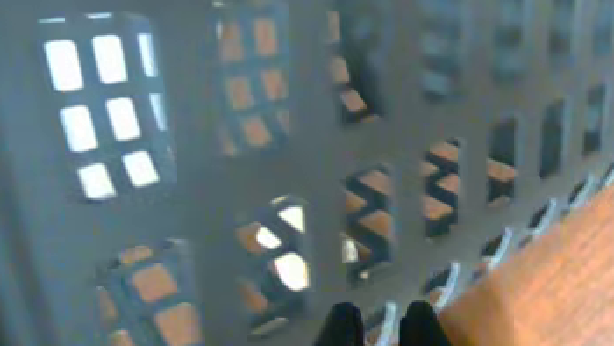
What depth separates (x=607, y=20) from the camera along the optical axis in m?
0.155

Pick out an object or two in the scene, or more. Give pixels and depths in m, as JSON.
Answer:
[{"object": "slotted wall", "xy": [192, 78], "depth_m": 0.092}]

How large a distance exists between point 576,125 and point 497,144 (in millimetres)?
40

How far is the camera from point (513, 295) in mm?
365

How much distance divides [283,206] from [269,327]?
2.4 centimetres

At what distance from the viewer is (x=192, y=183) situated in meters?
0.097

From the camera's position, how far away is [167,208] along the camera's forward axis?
97 mm

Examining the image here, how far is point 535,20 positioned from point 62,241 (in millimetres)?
114

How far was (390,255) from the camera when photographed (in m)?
0.128

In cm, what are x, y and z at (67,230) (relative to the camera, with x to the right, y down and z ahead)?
(-3.4, 0.8, 8.9)

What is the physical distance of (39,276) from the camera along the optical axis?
8.9 cm

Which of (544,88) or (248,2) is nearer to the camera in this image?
(248,2)

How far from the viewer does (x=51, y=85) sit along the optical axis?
81 mm

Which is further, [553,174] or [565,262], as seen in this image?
[565,262]

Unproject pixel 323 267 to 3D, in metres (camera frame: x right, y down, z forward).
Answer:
(0.004, 0.019, 0.118)

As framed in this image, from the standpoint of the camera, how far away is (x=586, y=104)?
0.162 m

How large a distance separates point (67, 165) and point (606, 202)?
272mm

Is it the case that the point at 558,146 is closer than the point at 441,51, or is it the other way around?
the point at 441,51
